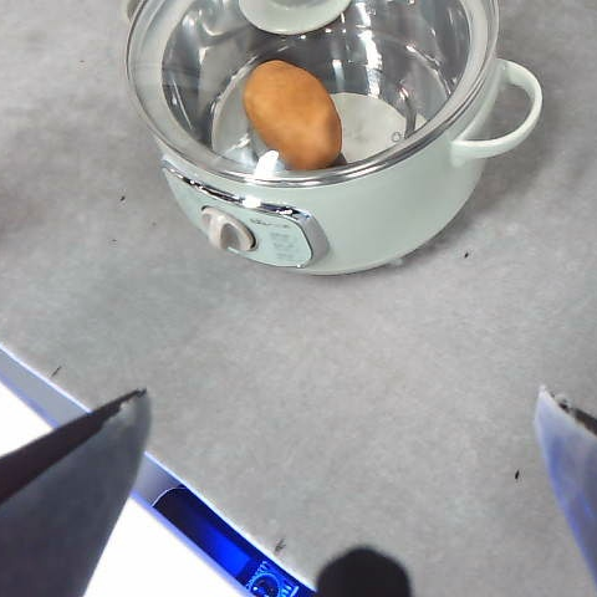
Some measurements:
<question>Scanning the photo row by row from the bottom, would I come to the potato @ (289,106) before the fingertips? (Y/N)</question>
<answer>N</answer>
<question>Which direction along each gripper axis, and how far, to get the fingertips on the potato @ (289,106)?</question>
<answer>Left by 43 millimeters, up by 55 millimeters, forward by 278 millimeters</answer>
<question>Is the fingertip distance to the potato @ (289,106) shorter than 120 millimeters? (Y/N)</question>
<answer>N</answer>
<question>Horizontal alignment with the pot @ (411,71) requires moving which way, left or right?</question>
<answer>Right</answer>
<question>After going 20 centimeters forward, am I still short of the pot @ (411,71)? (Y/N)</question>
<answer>Y</answer>
